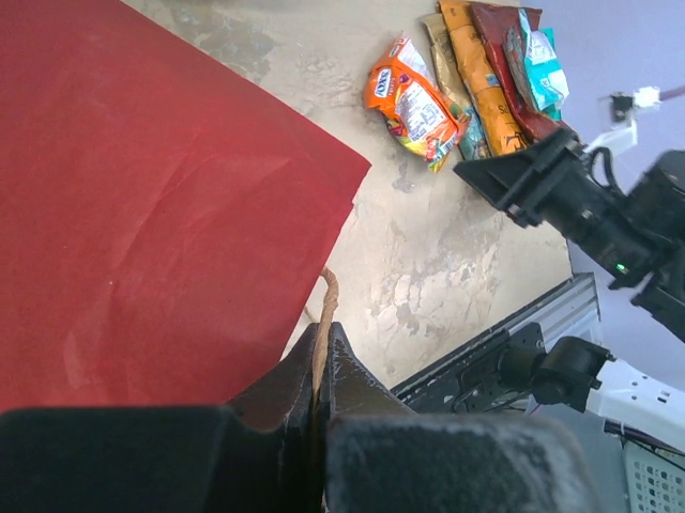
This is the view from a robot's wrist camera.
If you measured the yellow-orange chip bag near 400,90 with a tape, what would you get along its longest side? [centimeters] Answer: 13.7 centimetres
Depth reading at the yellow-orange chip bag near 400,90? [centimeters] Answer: 48.7 centimetres
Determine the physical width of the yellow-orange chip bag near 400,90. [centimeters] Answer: 7.6 centimetres
